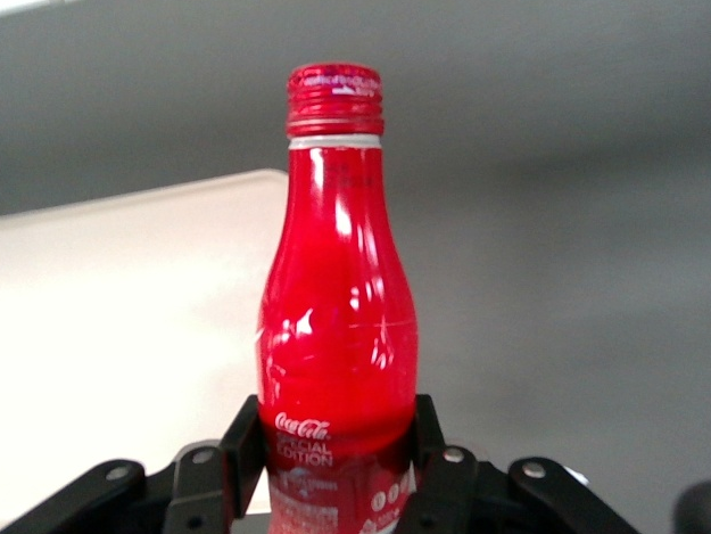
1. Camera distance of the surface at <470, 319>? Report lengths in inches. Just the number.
12.9
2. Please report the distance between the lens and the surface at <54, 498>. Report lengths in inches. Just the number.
3.7
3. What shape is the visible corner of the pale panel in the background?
Rounded
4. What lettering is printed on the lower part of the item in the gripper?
It has pale lettering that reads "Coca-Cola Special Edition".
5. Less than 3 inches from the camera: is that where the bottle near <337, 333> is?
No
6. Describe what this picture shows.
A red bottle stands upright between the black jaws of a gripper, with a bright pale panel and a grey surface behind it.
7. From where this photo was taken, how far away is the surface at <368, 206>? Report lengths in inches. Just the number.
5.0
